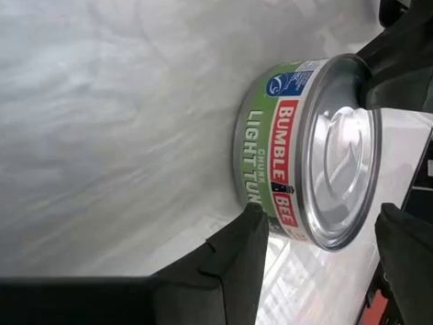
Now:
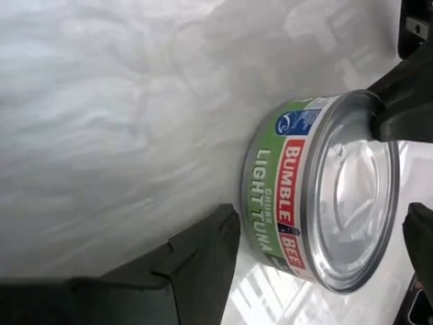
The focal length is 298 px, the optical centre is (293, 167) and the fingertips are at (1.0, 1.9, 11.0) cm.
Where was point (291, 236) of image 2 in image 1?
[285, 194]
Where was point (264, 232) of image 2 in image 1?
[257, 192]
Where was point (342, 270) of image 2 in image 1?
[330, 229]
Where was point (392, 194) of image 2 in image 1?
[375, 154]
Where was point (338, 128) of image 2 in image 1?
[327, 93]
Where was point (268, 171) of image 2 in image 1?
[261, 131]
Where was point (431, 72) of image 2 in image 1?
[413, 41]
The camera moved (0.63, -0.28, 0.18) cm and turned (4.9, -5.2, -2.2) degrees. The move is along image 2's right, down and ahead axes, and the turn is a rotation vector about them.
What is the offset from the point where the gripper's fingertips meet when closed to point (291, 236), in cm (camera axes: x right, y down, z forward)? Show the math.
Same point in image 1: (285, 194)
Lens distortion: small
With the camera's turn undone = (285, 194) rotated by (-4.9, 5.2, 2.2) degrees = (311, 220)
Shift in x = 311 − 291 = 20 px
Pixels from centre = 311 − 293 = 18 px
Depth = (focal length × move right − pixels from centre × move ahead) / shift = (298 × 0.63 − 18 × 0.18) / 20 = (187.74 − 3.24) / 20 = 184.5 / 20 = 9.2 cm
Right of the camera = (x − centre x) × depth / focal length = (291 − 293) × 9.2 / 298 = -0.1 cm
Down from the camera = (y − centre y) × depth / focal length = (236 − 167) × 9.2 / 298 = 2.1 cm
Offset = (right, down, depth) − fingertips = (-0.1, 2.1, 9.2) − (1.0, 1.9, 11.0) = (-1.1, 0.2, -1.8) cm
Between the fingers? yes
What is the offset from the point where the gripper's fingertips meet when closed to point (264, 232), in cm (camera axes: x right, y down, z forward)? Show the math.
Same point in image 1: (257, 192)
Lens distortion: small
With the camera's turn undone = (257, 192) rotated by (-4.9, 5.2, 2.2) degrees = (283, 217)
Shift in x = 283 − 264 = 19 px
Pixels from centre = 283 − 293 = -10 px
Depth = (focal length × move right − pixels from centre × move ahead) / shift = (298 × 0.63 − (-10) × 0.18) / 19 = (187.74 − (-1.8)) / 19 = 189.54 / 19 = 10.0 cm
Right of the camera = (x − centre x) × depth / focal length = (264 − 293) × 10.0 / 298 = -1.0 cm
Down from the camera = (y − centre y) × depth / focal length = (232 − 167) × 10.0 / 298 = 2.2 cm
Offset = (right, down, depth) − fingertips = (-1.0, 2.2, 10.0) − (1.0, 1.9, 11.0) = (-2.0, 0.3, -1.0) cm
Between the fingers? yes
